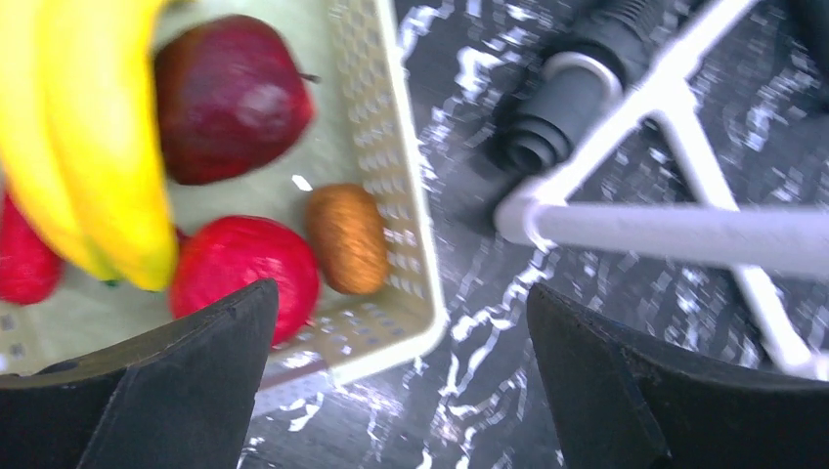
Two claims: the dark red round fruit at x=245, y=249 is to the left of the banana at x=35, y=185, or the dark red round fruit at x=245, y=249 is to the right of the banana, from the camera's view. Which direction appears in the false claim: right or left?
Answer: Left
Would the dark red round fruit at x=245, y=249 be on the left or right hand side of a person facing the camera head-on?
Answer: Right
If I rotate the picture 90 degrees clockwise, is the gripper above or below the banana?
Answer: Below
